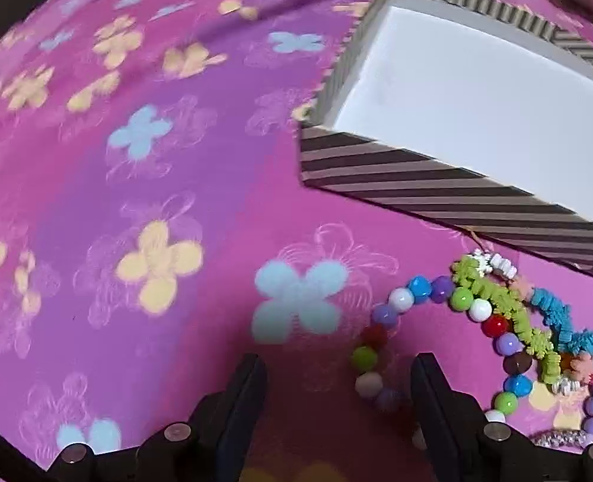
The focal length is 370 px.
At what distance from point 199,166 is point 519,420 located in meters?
0.18

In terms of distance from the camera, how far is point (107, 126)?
0.19m

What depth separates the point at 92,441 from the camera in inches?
4.38

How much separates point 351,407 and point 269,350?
0.04m

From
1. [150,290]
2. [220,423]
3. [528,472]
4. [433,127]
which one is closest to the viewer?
[528,472]

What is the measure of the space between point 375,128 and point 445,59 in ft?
0.34

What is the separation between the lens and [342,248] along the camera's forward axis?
15.0 cm

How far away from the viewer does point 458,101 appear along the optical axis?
0.20m

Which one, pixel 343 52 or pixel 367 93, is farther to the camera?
pixel 367 93

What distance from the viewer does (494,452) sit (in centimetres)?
6.2

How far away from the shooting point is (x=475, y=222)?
0.14m

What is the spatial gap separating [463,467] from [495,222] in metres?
0.11

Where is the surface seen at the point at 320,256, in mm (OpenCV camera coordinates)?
(10, 6, 149)

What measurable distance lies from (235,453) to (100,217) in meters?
0.13

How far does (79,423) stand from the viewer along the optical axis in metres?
0.12

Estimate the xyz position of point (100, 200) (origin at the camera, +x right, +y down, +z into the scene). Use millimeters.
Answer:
(-101, -22, 168)

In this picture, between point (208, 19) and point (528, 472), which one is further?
point (208, 19)

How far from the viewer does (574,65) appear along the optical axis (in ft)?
0.75

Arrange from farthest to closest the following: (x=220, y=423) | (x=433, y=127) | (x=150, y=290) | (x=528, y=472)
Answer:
(x=433, y=127) > (x=150, y=290) > (x=220, y=423) > (x=528, y=472)

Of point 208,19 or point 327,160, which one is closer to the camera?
point 327,160

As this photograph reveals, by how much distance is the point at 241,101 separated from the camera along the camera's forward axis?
0.20 metres

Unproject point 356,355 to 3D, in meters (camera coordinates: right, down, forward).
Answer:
(0.021, 0.040, 0.122)

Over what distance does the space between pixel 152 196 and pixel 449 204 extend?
13.5cm
